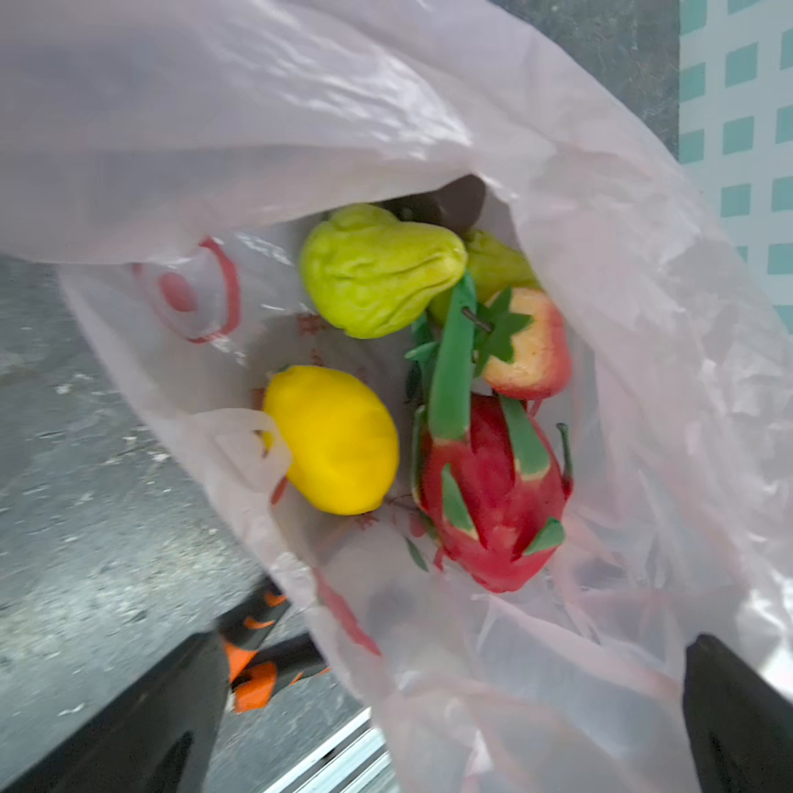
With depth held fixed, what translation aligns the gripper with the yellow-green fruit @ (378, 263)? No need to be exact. Left: 3 cm, up: 4 cm.
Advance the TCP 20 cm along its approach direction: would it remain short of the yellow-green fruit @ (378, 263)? No.
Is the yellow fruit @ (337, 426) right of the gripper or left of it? Left.
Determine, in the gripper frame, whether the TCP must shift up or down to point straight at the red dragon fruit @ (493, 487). Down.
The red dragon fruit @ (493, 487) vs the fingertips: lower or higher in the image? Higher.
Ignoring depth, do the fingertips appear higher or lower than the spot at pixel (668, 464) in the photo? Lower.
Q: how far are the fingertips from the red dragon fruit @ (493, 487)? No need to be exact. 18 cm.
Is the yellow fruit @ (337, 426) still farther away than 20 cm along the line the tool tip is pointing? No.
